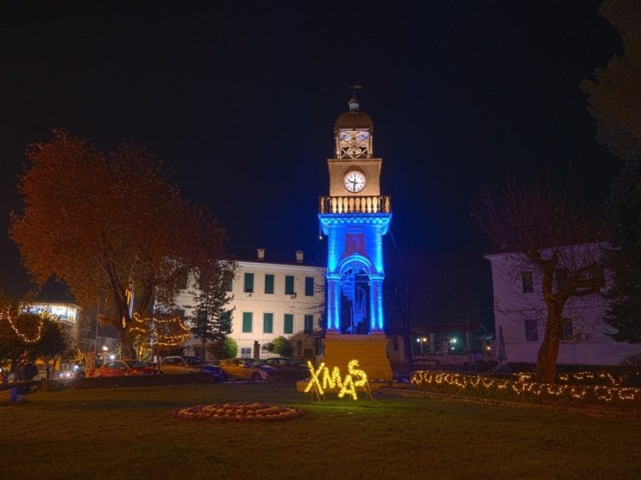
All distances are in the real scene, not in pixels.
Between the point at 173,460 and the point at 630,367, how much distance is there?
22.7 metres

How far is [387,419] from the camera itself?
1273 centimetres

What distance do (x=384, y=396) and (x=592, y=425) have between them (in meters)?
7.87

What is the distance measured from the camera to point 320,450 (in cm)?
911

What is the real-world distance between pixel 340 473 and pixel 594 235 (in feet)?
54.5

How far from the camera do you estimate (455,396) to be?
17722mm

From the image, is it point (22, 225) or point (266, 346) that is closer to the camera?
point (22, 225)

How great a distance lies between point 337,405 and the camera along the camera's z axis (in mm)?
15891

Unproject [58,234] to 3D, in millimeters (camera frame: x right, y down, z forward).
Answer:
(-11360, -253, 24100)

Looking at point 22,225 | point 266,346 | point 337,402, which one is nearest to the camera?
point 337,402

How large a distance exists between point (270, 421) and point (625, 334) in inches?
719

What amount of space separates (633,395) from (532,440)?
518 centimetres

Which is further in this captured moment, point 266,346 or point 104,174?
point 266,346

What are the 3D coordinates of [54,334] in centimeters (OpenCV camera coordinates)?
(-1190, 423, 2493)

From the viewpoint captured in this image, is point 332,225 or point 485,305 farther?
point 485,305

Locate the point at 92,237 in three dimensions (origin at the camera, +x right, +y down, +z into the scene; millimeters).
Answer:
(-10081, -111, 24601)

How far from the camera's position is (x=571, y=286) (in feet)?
57.7

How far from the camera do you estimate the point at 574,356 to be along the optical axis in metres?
34.3

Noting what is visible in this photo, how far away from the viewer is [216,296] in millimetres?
45493

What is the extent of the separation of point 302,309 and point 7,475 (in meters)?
44.8

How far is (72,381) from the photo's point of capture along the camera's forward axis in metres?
22.6

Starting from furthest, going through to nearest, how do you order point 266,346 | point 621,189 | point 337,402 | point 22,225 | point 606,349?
point 266,346 → point 606,349 → point 22,225 → point 621,189 → point 337,402

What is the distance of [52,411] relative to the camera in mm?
13846
